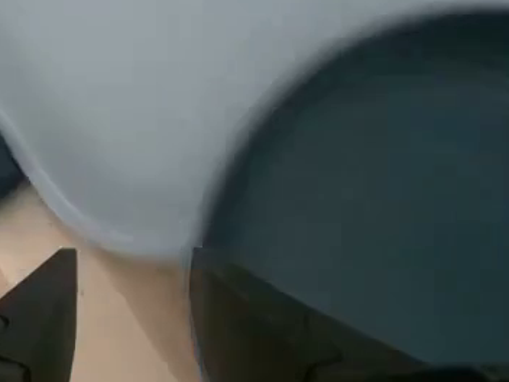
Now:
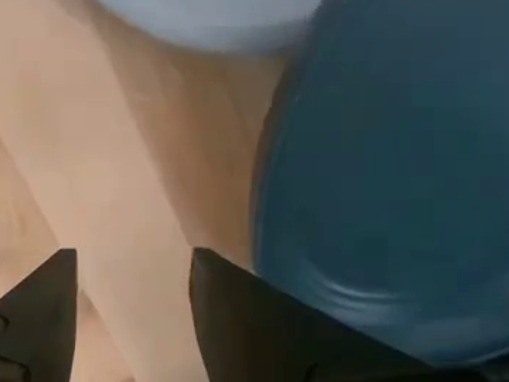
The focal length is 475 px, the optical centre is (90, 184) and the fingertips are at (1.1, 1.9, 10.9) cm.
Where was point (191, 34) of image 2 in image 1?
[160, 248]
